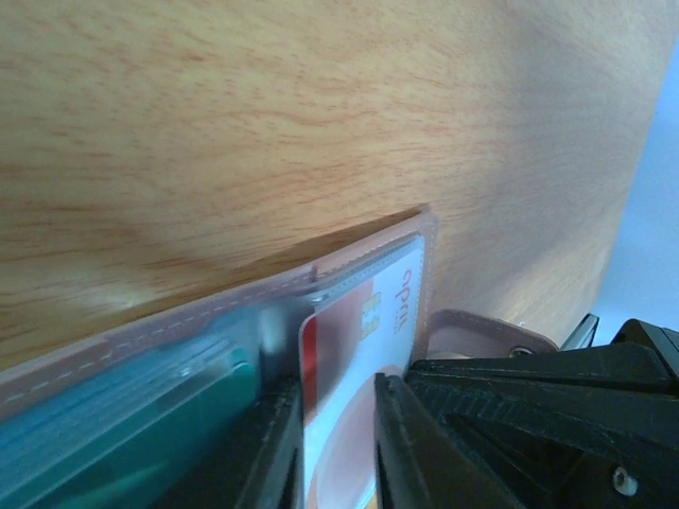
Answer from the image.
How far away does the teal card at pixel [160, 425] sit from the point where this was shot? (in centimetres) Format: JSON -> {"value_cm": 7.1}
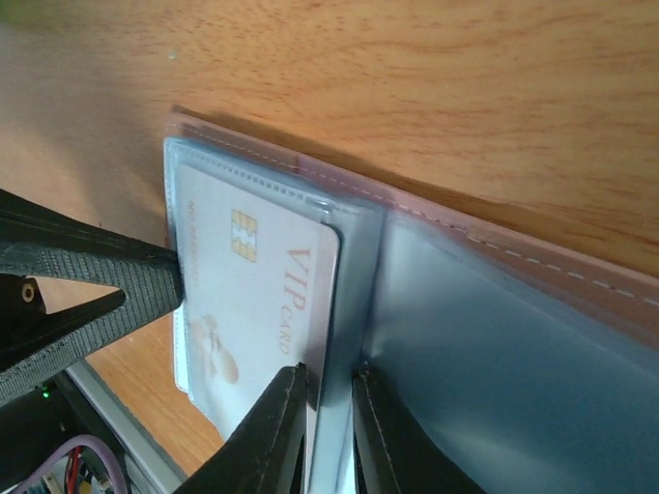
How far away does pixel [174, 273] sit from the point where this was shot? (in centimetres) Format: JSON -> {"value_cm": 12.2}
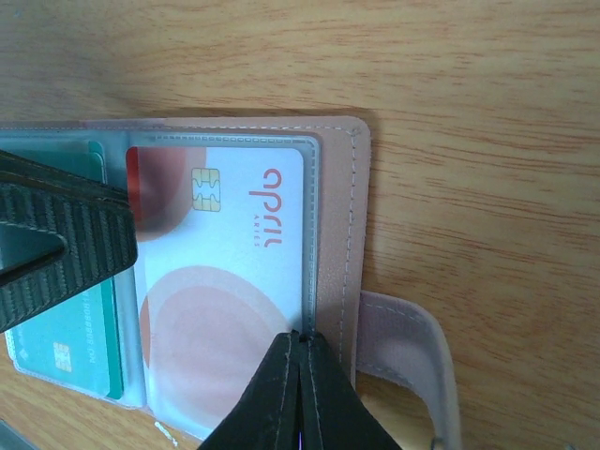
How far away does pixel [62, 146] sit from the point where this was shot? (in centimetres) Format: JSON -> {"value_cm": 11.4}
